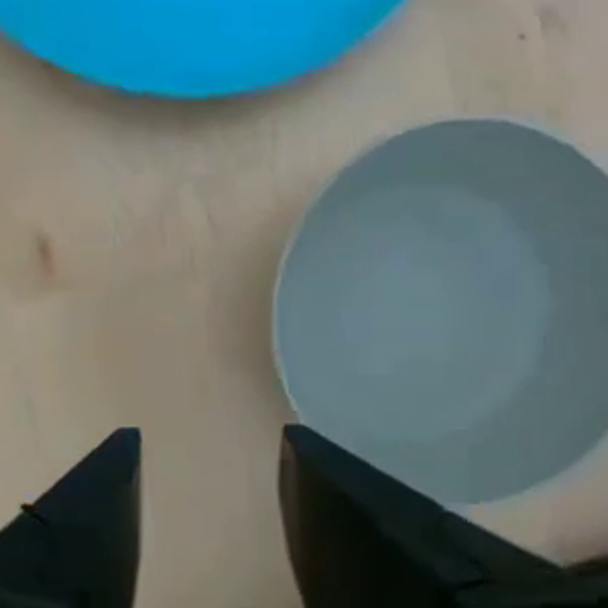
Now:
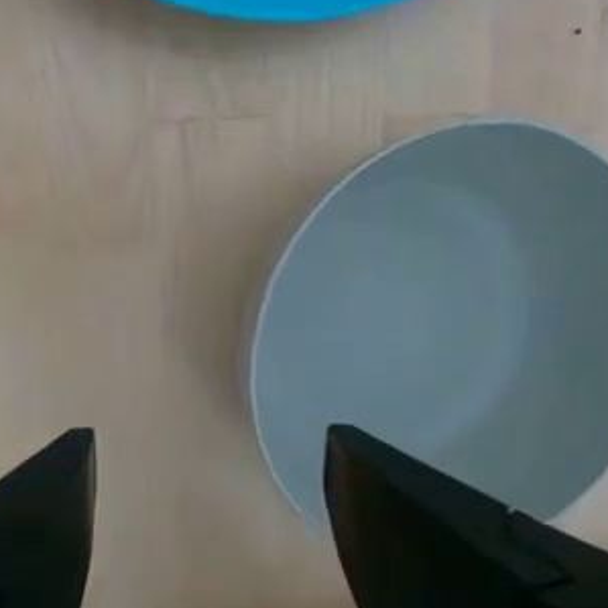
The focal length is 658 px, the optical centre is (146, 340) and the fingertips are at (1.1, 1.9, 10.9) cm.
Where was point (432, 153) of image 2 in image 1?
[395, 158]
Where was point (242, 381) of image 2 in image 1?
[277, 380]
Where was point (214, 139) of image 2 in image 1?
[226, 188]
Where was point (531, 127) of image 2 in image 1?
[478, 119]
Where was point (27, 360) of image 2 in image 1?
[106, 385]
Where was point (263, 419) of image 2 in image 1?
[301, 408]
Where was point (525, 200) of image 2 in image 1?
[502, 183]
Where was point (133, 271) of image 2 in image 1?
[178, 301]
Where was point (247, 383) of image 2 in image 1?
[280, 381]
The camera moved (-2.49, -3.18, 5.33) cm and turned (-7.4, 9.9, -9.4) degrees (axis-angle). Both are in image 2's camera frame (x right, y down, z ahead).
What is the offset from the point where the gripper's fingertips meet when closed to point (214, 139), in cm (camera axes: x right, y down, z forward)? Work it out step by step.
Same point in image 1: (226, 188)
Lens distortion: small
Corrected for the turn = (226, 188) rotated by (7.4, -9.9, 9.4) degrees = (145, 104)
Shift in x = 145 − 214 = -69 px
Pixels from centre = 145 − 146 = -1 px
Depth = (focal length × move right − pixels from centre × move ahead) ÷ shift = (658 × (-2.49) − (-1) × 5.33) ÷ (-69) = (-1638.42 − (-5.33)) ÷ (-69) = -1633.09 ÷ (-69) = 23.7 cm
Right of the camera = (x − centre x) × depth ÷ focal length = (214 − 146) × 23.7 ÷ 658 = 2.4 cm
Down from the camera = (y − centre y) × depth ÷ focal length = (139 − 340) × 23.7 ÷ 658 = -7.2 cm
Offset = (right, down, depth) − fingertips = (2.4, -7.2, 23.7) − (1.1, 1.9, 10.9) = (1.3, -9.1, 12.8) cm
Between the fingers? no
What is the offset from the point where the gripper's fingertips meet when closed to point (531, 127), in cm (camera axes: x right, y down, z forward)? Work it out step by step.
Same point in image 1: (478, 119)
Lens distortion: small
Corrected for the turn = (478, 119) rotated by (7.4, -9.9, 9.4) degrees = (394, 88)
Shift in x = 394 − 531 = -137 px
Pixels from centre = 394 − 146 = 248 px
Depth = (focal length × move right − pixels from centre × move ahead) ÷ shift = (658 × (-2.49) − 248 × 5.33) ÷ (-137) = (-1638.42 − 1321.84) ÷ (-137) = -2960.26 ÷ (-137) = 21.6 cm
Right of the camera ≈ 12.8 cm
Down from the camera ≈ -7.1 cm
Offset = (right, down, depth) − fingertips = (12.8, -7.1, 21.6) − (1.1, 1.9, 10.9) = (11.7, -9.0, 10.7) cm
Between the fingers? no
